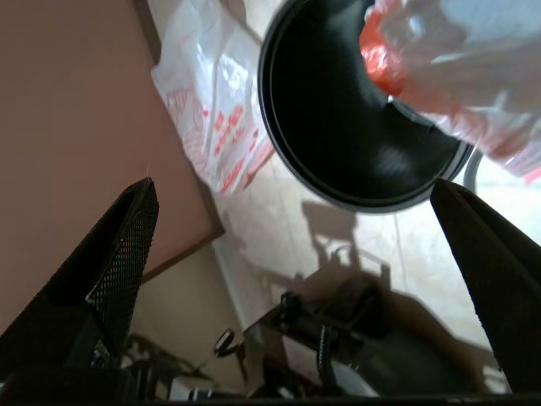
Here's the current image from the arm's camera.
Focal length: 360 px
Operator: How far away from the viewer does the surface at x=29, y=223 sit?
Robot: Maybe 83.3 centimetres.
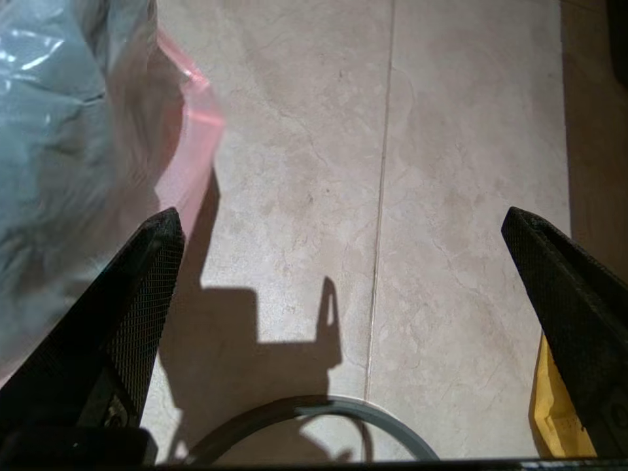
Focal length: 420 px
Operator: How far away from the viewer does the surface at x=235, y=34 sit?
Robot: Maybe 40.1 centimetres.
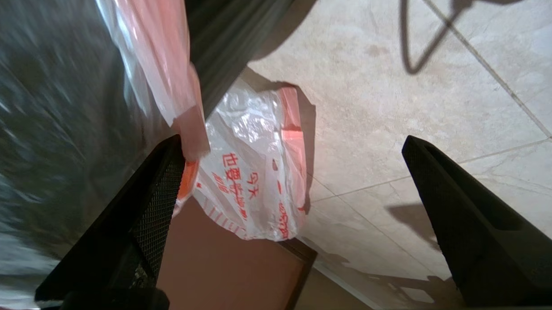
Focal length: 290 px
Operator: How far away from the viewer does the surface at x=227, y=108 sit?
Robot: Maybe 41.2 centimetres.
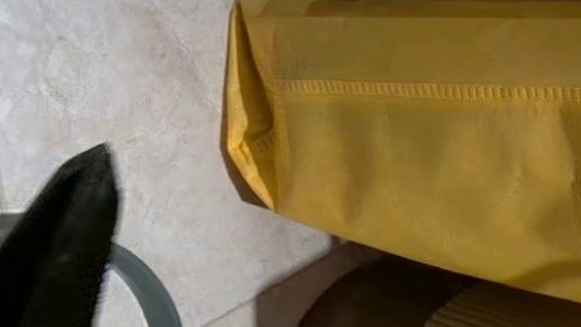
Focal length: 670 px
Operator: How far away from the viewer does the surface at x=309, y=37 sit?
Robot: Maybe 42.5 centimetres.
